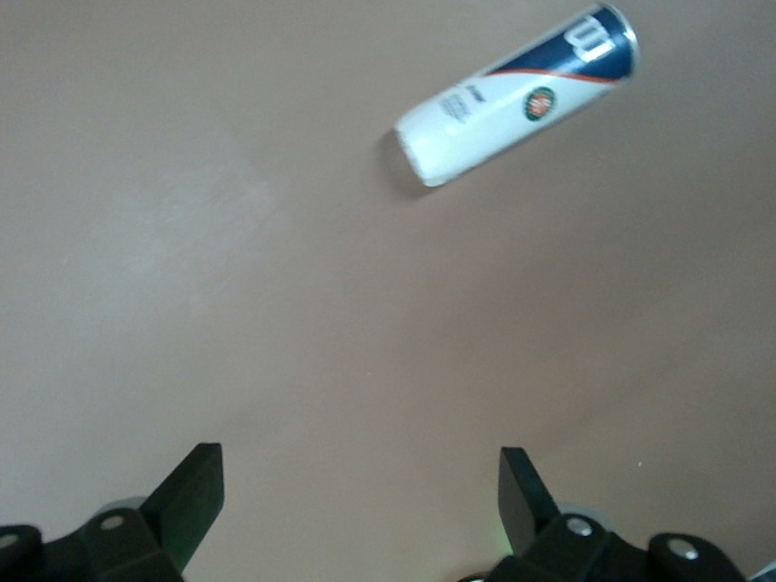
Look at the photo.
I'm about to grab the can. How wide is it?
71mm.
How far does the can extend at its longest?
219mm.
